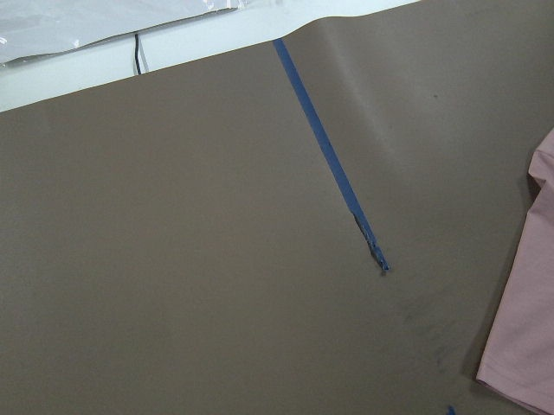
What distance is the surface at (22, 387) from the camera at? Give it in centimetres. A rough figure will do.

It's about 29cm away.

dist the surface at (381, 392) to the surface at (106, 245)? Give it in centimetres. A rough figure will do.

Roughly 24cm.

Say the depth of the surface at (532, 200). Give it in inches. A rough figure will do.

It's roughly 14in from the lens.

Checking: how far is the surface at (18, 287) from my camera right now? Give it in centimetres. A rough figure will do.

Estimated at 31cm.

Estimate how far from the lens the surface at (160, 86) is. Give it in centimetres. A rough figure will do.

Maybe 39cm.

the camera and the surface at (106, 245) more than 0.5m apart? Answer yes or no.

no

